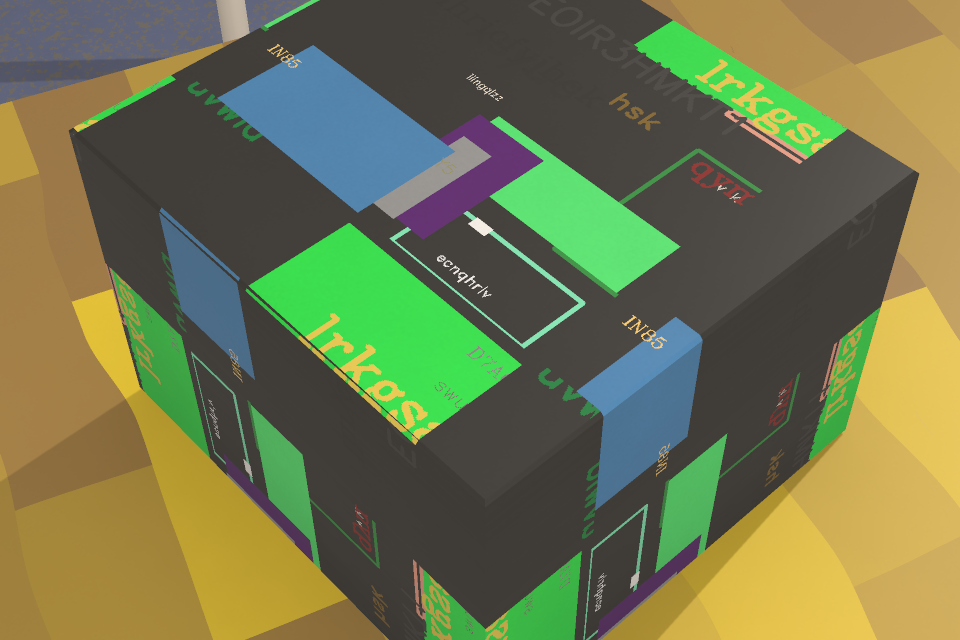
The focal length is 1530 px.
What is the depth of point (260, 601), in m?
0.336
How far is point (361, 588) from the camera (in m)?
0.324
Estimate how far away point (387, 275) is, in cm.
28.4
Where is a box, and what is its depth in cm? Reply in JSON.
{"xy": [493, 294], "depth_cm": 28.0}
